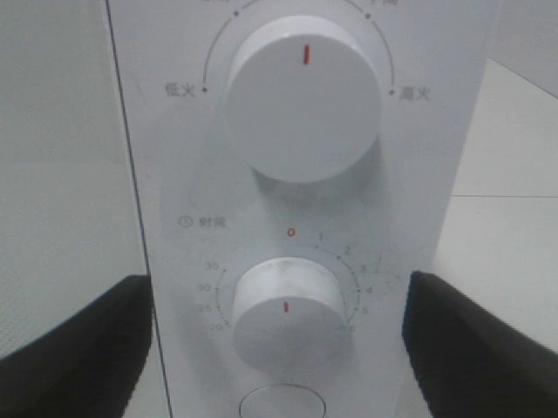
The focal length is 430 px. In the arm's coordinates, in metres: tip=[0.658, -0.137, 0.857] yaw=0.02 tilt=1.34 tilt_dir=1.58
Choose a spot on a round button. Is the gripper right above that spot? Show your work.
Round button: pixel (281, 405)
Spot straight below the gripper: (276, 352)
Error right in the picture ≈ 0.005 m
Error up in the picture ≈ 0.017 m (measured parallel to the ground, though from here the point appears below the landing spot)
Picture right, in the arm's axes = (cos(yaw), sin(yaw)) = (cos(0.02), sin(0.02)) = (1.000, 0.020)
Picture up, in the arm's axes = (-sin(yaw), cos(yaw)) = (-0.020, 1.000)
Move = error right × picture right + error up × picture up = 0.005 × (1.000, 0.020) + 0.017 × (-0.020, 1.000) = (0.005, 0.017) m
New position = tip + move = (0.658, -0.137) + (0.005, 0.017) = (0.663, -0.120) m
Distance to move = √(0.005² + 0.017²) = 0.018 m
Lined up (within 0.02 m)? 0.018 < 0.02, so yes
